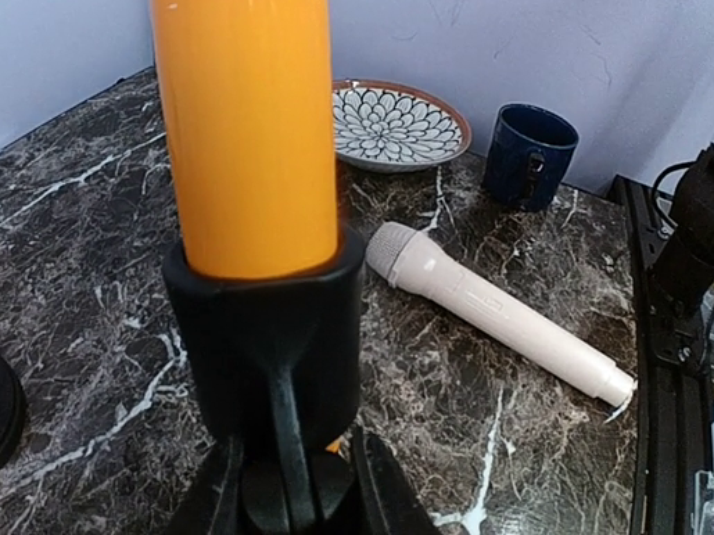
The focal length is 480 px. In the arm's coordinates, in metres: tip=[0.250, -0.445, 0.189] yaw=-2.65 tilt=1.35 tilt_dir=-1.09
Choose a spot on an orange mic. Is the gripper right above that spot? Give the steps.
Orange mic: pixel (246, 64)
Where the gripper would land: (299, 456)
Error right in the image ≈ -0.012 m
Error up in the image ≈ 0.026 m
Image right, in the arm's axes = (cos(yaw), sin(yaw)) = (cos(-2.65), sin(-2.65)) = (-0.882, -0.472)
Image up, in the arm's axes = (-sin(yaw), cos(yaw)) = (0.472, -0.882)
Move = error right × image right + error up × image up = -0.012 × (-0.882, -0.472) + 0.026 × (0.472, -0.882) = (0.023, -0.017) m
New position = tip + move = (0.250, -0.445) + (0.023, -0.017) = (0.273, -0.462) m
Length of the move = √(0.023² + (-0.017)²) = 0.029 m
Lined up (within 0.02 m)? 0.029 ≥ 0.02, so no
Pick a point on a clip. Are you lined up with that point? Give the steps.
Clip: pixel (273, 334)
Where the gripper would land: (299, 456)
Error right in the image ≈ -0.007 m
Error up in the image ≈ 0.008 m
Image right, in the arm's axes = (cos(yaw), sin(yaw)) = (cos(-2.65), sin(-2.65)) = (-0.882, -0.472)
Image up, in the arm's axes = (-sin(yaw), cos(yaw)) = (0.472, -0.882)
Move = error right × image right + error up × image up = -0.007 × (-0.882, -0.472) + 0.008 × (0.472, -0.882) = (0.010, -0.004) m
New position = tip + move = (0.250, -0.445) + (0.010, -0.004) = (0.260, -0.449) m
Length of the move = √(0.010² + (-0.004)²) = 0.011 m
Lined up (within 0.02 m)? 0.011 < 0.02, so yes
